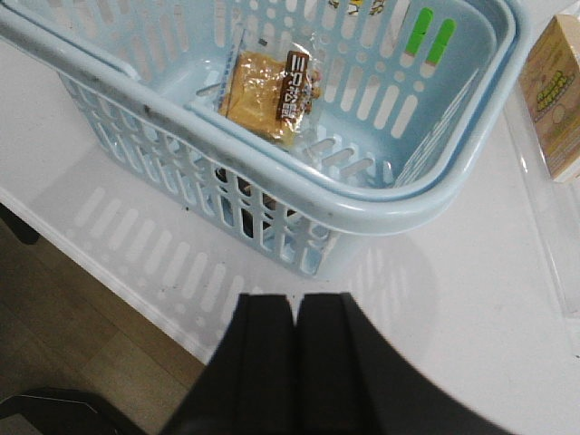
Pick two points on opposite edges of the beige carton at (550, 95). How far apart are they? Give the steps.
Physical size ≈ 15.7 cm
Opposite edges: (550, 24), (550, 171)
Size in the image = 171 − 24 = 147 px
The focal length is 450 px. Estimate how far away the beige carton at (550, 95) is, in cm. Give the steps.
Depth = focal length × physical size / size in the image = 450 × 15.7 / 147 = 48.1 cm
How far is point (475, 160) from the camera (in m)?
0.234
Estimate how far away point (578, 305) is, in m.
0.398
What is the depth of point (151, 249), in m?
0.386
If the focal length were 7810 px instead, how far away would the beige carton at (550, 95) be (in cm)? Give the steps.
Depth = focal length × physical size / size in the image = 7810 × 15.7 / 147 = 834.1 cm
